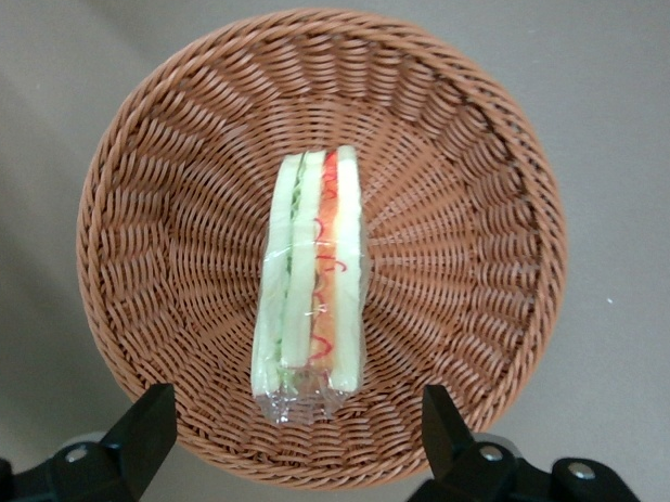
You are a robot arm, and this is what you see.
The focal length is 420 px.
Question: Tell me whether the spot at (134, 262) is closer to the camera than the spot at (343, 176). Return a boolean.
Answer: false

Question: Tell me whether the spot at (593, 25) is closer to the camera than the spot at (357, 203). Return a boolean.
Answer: false

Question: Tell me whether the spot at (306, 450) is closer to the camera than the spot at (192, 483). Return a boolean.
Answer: true

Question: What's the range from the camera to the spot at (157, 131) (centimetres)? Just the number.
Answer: 25.6

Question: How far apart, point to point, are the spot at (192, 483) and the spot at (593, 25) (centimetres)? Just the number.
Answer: 44.4

